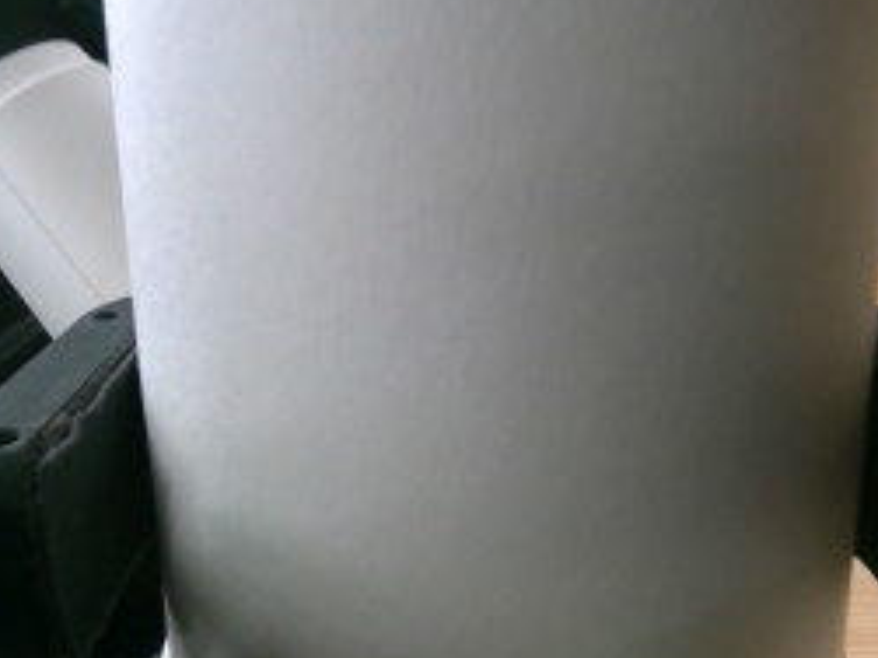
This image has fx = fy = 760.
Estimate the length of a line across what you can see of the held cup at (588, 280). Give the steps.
Actual size ≈ 6.5 cm
Opposite edges: (134, 280), (876, 280)
Apparent size = 876 − 134 = 742 px
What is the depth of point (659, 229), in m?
0.054
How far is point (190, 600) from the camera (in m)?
0.073
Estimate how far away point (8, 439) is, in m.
0.064
